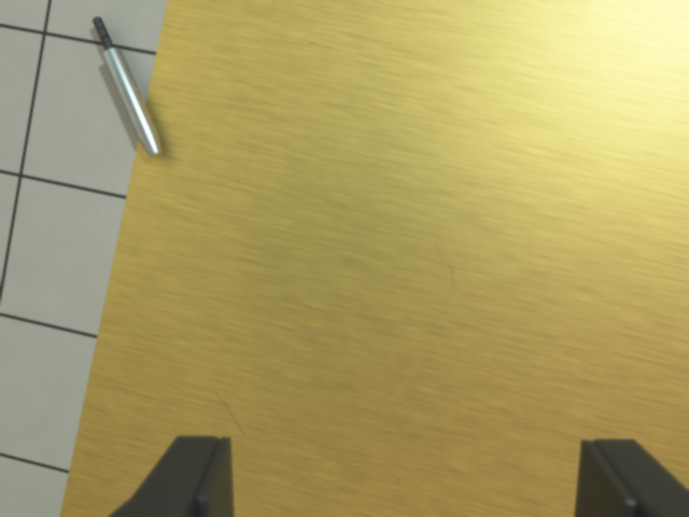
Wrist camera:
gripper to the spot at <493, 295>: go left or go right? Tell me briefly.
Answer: Right for the spot at <493, 295>.
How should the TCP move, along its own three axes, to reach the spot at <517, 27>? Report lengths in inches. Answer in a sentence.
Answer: You'd move 1.9 inches to the right, 4.0 inches up and 4.9 inches forward.
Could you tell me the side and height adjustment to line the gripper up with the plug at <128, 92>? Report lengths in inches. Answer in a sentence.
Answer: Slide 3.6 inches to the left and 3.1 inches up.
